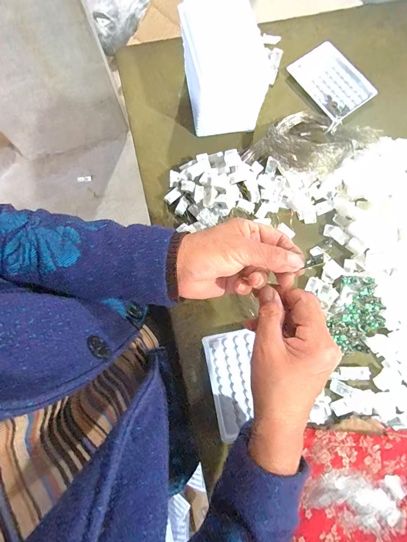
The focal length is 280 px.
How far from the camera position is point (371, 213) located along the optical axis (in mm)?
419

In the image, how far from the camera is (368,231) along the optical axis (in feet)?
1.37

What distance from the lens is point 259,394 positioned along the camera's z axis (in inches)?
9.21

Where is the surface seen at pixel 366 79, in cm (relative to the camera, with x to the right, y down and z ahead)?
(28.1, -33.0, 48.6)

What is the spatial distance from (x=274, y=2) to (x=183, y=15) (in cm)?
68.4

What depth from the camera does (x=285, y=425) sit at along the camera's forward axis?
0.23 metres

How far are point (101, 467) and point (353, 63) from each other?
0.66m

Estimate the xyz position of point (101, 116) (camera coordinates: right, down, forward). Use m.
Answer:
(-0.394, -0.599, 1.094)

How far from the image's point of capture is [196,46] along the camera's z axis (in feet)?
1.31

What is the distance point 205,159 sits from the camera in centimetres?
42.1

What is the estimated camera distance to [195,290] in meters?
0.27

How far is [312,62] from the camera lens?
1.591 feet

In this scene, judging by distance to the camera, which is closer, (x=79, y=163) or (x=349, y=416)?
(x=349, y=416)

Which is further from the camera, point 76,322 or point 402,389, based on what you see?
point 402,389

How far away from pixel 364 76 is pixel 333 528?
0.67 metres

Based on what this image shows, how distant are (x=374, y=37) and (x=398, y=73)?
8.3 centimetres

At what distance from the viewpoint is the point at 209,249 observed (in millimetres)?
245

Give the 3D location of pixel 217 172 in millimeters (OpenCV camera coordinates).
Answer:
(20, -143, 407)

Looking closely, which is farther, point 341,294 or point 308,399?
point 341,294

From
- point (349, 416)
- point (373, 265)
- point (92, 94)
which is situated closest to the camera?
point (349, 416)

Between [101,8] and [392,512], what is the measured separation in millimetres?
1788

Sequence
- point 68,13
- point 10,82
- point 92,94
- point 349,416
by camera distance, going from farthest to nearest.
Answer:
point 92,94, point 10,82, point 68,13, point 349,416

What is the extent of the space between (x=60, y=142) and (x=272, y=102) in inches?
39.27
